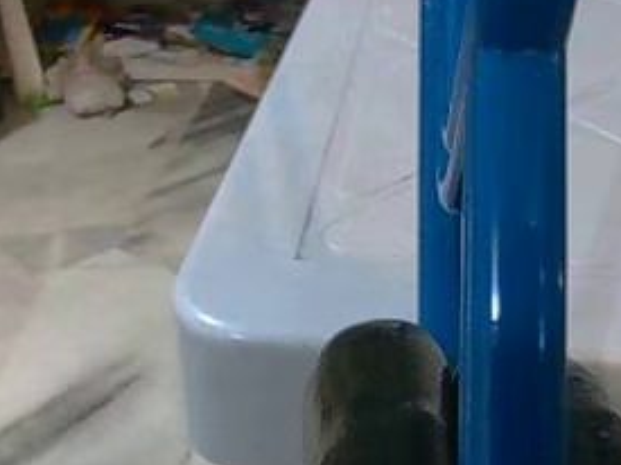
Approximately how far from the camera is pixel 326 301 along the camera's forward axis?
0.209m

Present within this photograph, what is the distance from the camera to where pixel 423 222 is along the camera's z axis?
124mm

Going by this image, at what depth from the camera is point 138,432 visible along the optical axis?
1.168 metres

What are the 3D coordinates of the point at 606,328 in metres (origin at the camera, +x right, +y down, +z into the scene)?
(0.067, 0.021, 0.201)

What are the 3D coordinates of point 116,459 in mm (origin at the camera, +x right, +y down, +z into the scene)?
(-236, 279, 1135)

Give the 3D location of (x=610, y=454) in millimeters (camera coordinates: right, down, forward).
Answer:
(23, 17, 67)

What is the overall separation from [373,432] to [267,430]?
141 mm

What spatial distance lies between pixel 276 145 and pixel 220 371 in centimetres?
9.8

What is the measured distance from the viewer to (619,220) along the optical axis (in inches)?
9.65

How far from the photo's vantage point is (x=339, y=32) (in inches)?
15.00

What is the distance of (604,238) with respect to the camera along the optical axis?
23.7 centimetres

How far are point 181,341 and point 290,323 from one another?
0.025 meters

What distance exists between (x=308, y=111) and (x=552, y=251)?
0.251 m

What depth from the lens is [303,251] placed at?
0.752 ft

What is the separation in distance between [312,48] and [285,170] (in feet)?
0.357

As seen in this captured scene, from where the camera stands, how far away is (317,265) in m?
0.224

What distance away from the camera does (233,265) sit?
8.74 inches
